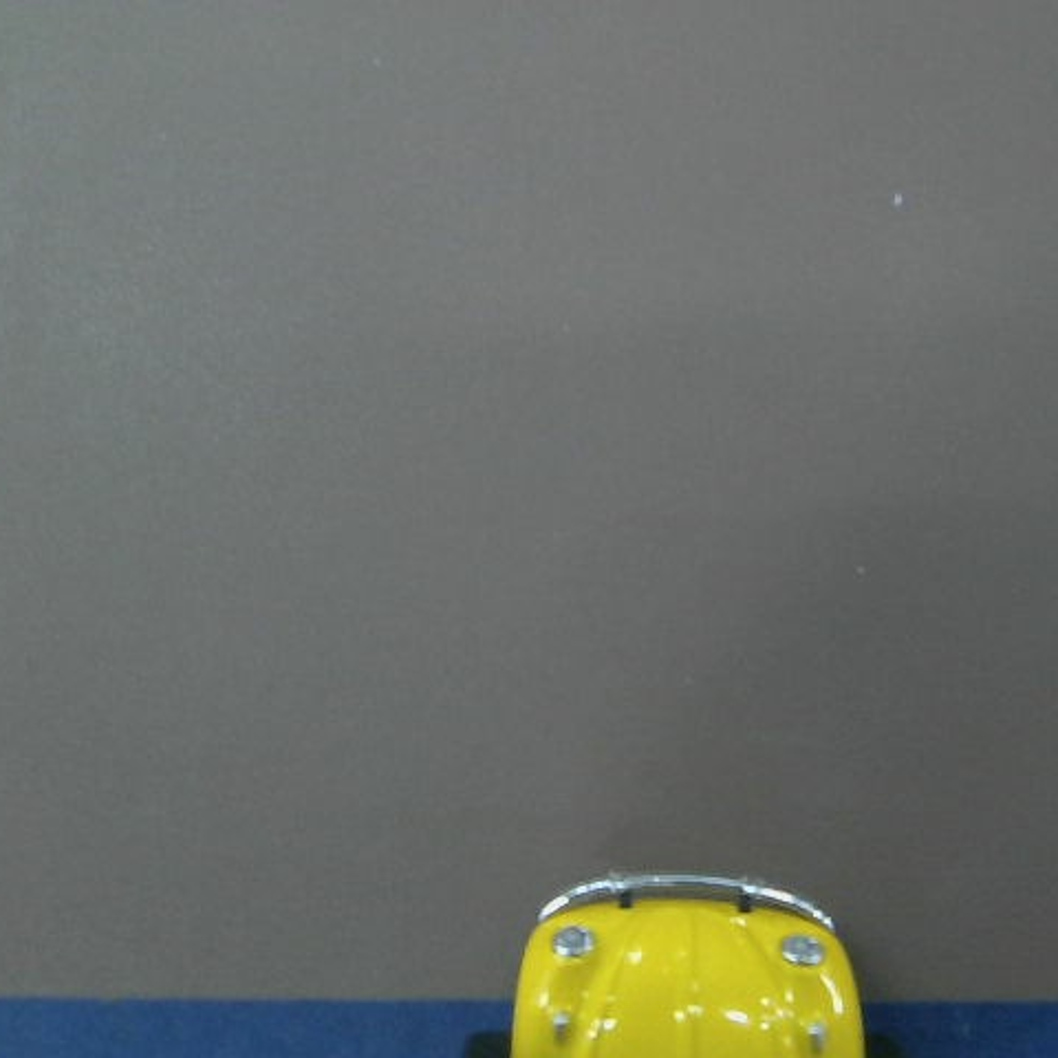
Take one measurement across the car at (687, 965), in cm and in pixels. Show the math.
Actual size ≈ 4.4 cm
Endpoints: (523, 965), (849, 965)
Size in the image = 849 - 523 = 326 px
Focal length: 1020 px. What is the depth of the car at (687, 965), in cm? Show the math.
Depth = focal length · actual size / size in the image = 1020 · 4.4 / 326 = 13.8 cm
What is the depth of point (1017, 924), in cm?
16.1
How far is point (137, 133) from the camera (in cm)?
19.6
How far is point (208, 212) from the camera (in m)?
0.19
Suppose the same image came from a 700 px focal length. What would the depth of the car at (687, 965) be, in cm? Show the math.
Depth = focal length · actual size / size in the image = 700 · 4.4 / 326 = 9.4 cm
